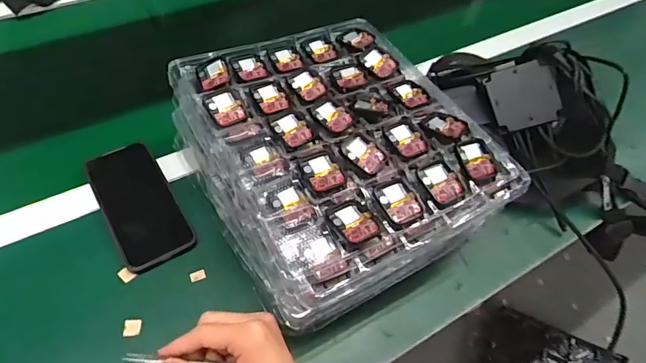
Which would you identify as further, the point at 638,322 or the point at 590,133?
the point at 638,322

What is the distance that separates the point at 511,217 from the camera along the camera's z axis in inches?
22.95

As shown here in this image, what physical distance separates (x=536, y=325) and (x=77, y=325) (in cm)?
112.0

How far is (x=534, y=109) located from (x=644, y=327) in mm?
1078

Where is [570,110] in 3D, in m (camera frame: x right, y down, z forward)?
(0.293, -0.086, 0.556)

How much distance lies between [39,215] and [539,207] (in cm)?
62.0

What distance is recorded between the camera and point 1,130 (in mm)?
758

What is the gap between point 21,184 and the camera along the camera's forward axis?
21.50 inches

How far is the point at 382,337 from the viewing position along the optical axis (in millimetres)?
469

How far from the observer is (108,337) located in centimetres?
45.3

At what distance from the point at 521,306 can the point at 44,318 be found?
1274 mm

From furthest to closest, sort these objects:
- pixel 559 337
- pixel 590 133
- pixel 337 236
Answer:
pixel 559 337 > pixel 590 133 > pixel 337 236

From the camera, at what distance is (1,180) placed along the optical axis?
21.02 inches

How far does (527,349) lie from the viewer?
1183 millimetres

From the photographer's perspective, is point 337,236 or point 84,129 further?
point 84,129

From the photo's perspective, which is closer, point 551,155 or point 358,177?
point 358,177

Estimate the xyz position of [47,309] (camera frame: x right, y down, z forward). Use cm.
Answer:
(-27.4, 12.8, 43.5)

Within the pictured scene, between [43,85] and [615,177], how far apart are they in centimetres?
91.3

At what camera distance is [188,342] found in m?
0.377

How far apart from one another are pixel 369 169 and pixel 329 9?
81.9cm

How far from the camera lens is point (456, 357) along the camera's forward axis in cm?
118.1

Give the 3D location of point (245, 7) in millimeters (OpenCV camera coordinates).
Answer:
(-210, -474, 1189)

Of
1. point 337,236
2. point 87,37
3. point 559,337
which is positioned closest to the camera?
point 337,236
